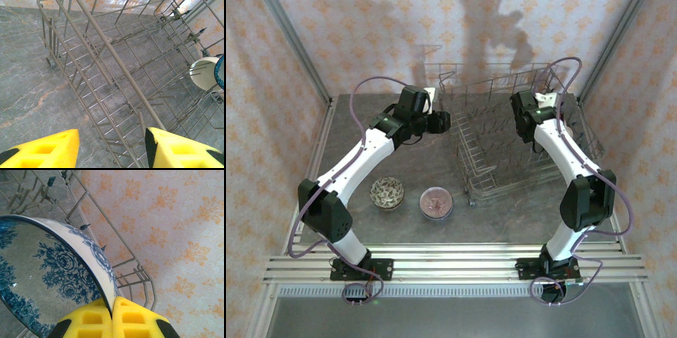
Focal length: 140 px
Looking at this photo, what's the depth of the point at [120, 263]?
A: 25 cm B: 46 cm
B
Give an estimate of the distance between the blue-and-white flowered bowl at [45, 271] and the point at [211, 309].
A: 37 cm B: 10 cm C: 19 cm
A
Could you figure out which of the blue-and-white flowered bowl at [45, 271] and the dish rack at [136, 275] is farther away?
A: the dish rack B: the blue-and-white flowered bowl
A
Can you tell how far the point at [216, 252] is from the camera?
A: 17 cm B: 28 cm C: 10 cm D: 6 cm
B
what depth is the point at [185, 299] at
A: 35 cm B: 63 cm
A
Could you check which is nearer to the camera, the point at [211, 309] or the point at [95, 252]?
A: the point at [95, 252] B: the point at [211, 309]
A
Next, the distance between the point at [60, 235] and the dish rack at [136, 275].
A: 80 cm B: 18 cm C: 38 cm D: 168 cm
C
